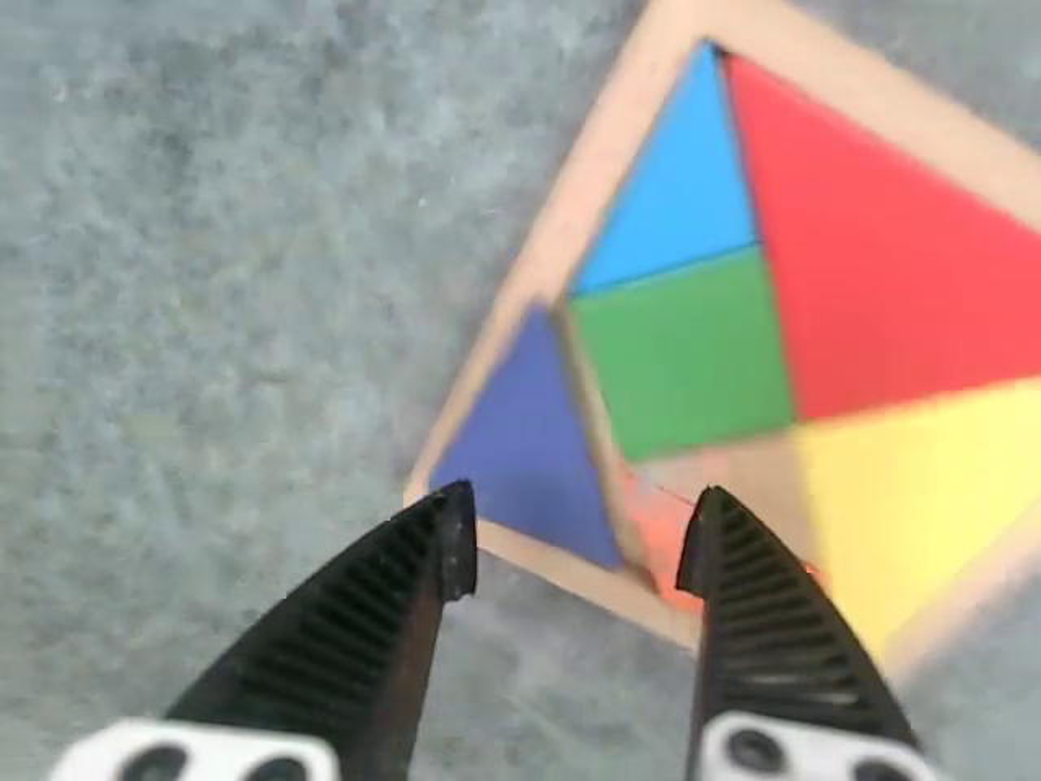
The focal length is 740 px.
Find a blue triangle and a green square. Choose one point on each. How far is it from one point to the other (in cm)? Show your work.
Blue triangle: pixel (680, 210), depth ≈ 13.9 cm
Green square: pixel (680, 345), depth ≈ 15.2 cm
Difference across the image ≈ 2.5 cm
Depth difference = 15.2 - 13.9 = 1.3 cm
Distance = sqrt(difference across the image^2 + depth difference^2) = sqrt(2.5^2 + 1.3^2) = 2.8 cm
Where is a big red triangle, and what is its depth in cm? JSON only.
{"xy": [908, 283], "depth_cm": 14.3}
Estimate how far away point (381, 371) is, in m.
0.165
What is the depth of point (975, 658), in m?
0.197
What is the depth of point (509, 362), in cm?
15.7
